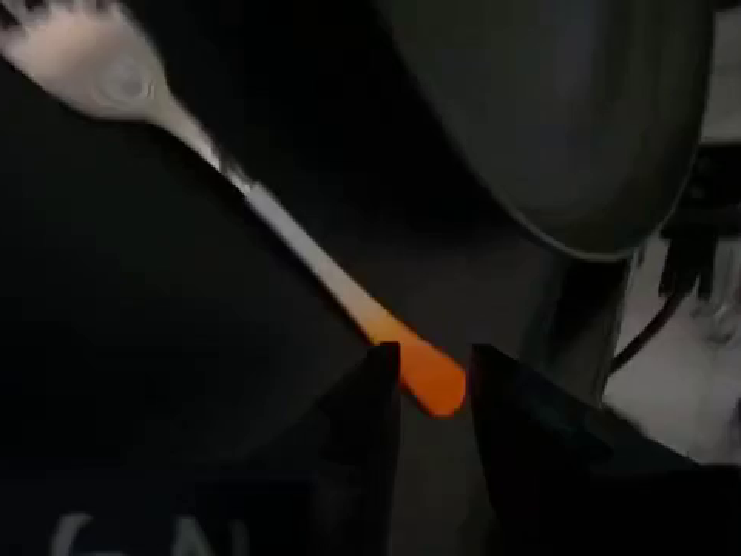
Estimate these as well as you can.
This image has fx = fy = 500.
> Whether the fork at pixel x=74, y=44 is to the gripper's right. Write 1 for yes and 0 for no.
0
